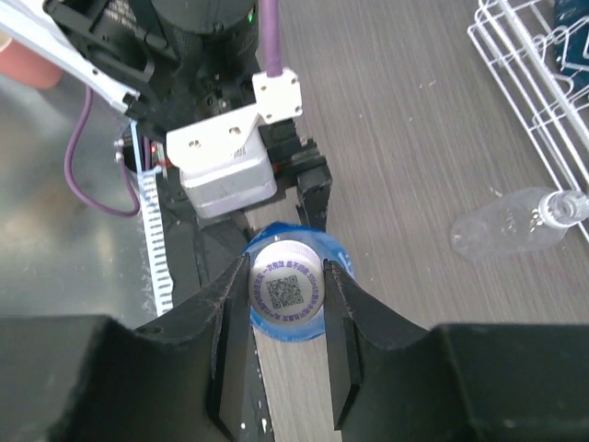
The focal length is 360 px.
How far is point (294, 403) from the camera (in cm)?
47.2
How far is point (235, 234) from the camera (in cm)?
24.4
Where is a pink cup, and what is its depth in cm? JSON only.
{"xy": [23, 64], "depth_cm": 50.5}
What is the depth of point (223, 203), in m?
0.173
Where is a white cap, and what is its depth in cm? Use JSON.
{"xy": [287, 284], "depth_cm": 13.0}
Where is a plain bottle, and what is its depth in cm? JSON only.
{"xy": [528, 220], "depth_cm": 32.4}
